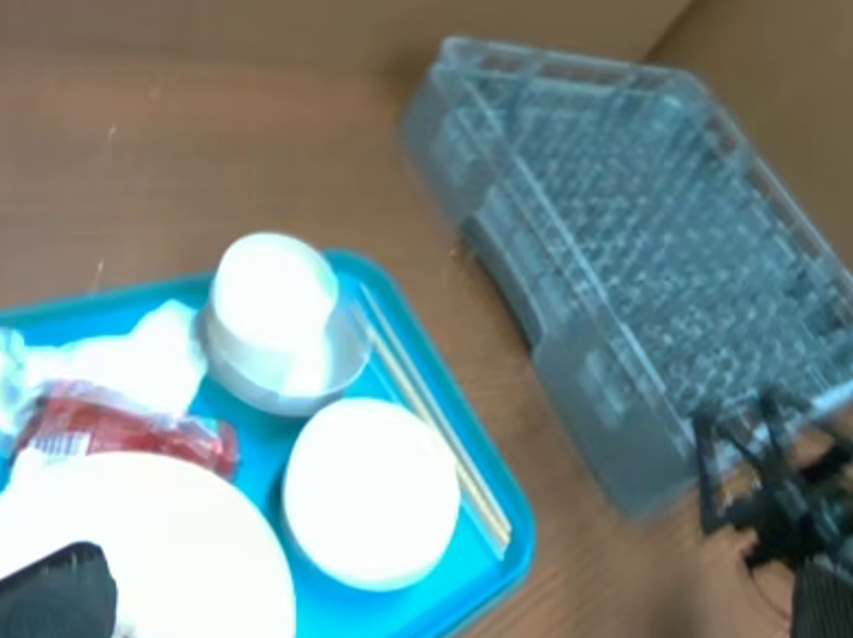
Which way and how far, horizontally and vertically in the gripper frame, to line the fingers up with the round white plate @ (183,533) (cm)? The gripper should go 17.0 cm left and 23.8 cm down.
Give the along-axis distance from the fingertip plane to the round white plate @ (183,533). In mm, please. I'd say 269 mm.
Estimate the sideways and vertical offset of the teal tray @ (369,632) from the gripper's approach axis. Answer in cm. In gripper coordinates, pointing the fingers straight at the teal tray @ (369,632) calls for a shift of 5.7 cm left and 31.2 cm down.
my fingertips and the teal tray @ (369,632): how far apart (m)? I'd put it at 0.409 m.
